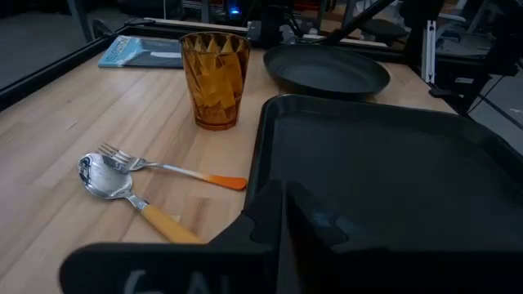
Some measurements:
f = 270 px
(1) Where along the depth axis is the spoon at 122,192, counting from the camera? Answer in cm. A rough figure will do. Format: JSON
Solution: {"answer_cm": 26}
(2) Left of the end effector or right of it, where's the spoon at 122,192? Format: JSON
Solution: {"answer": "left"}
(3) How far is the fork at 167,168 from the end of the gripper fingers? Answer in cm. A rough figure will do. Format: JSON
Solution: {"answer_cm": 22}
